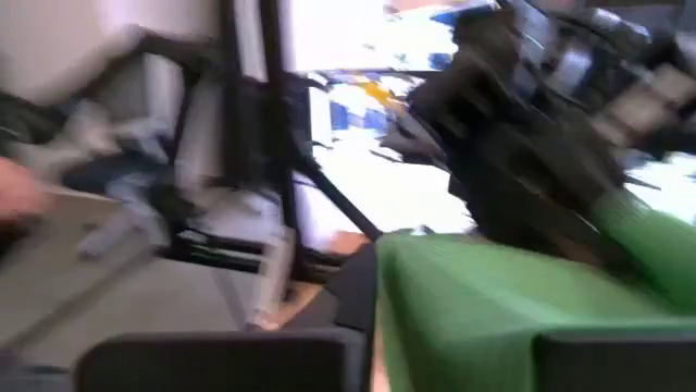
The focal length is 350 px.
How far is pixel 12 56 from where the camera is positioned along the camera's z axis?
2.332 m

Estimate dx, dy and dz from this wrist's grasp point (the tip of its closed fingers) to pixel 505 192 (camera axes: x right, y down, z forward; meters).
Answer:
(0.061, -0.022, 0.059)

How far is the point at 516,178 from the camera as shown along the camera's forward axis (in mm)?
166

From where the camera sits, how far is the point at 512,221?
165 millimetres

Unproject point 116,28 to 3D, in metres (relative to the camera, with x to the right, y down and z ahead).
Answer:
(-1.539, -1.098, 2.252)

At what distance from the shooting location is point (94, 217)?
2.467m

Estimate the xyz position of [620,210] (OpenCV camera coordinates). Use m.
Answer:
(0.094, 0.004, 0.124)

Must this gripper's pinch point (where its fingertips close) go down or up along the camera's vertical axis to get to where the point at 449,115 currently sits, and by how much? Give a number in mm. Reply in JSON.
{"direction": "up", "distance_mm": 62}

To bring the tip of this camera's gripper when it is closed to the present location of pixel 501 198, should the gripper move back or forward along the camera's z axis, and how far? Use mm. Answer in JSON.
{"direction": "forward", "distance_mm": 60}

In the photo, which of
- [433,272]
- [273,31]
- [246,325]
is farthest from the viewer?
[246,325]

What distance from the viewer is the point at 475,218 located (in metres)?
0.179

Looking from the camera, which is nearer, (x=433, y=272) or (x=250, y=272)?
(x=433, y=272)

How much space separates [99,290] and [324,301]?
2.138 meters

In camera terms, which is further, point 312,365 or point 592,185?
point 592,185

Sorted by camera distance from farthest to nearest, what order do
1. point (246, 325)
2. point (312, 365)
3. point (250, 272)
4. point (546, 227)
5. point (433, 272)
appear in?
1. point (250, 272)
2. point (246, 325)
3. point (546, 227)
4. point (433, 272)
5. point (312, 365)

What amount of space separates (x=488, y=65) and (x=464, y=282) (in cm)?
13.7

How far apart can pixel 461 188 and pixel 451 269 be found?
11.1 cm

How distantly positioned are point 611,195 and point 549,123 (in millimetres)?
48

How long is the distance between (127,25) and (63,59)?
0.474 m

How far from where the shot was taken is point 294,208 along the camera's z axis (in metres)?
0.544

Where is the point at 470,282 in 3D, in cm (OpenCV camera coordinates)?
(2.5, 1.8, 7.7)

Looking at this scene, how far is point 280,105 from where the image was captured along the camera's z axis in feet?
1.597

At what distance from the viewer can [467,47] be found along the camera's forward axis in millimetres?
178

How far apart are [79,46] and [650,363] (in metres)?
3.040

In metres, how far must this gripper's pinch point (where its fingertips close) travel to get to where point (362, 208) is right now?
0.408

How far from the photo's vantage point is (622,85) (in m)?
0.173

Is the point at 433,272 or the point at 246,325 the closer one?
the point at 433,272
